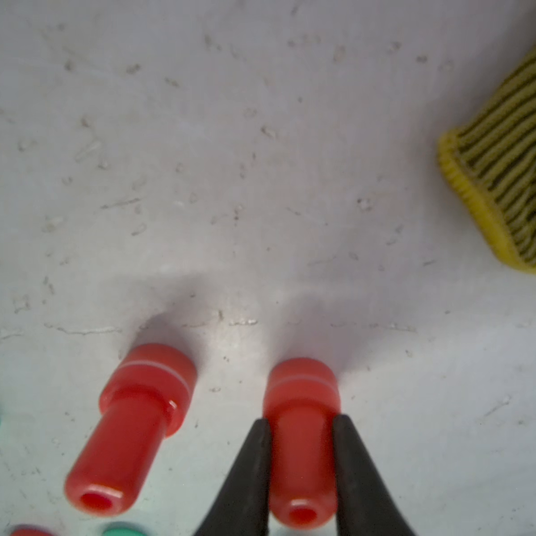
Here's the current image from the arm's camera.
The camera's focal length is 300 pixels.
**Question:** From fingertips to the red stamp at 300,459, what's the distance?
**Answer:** Something like 1.7 centimeters.

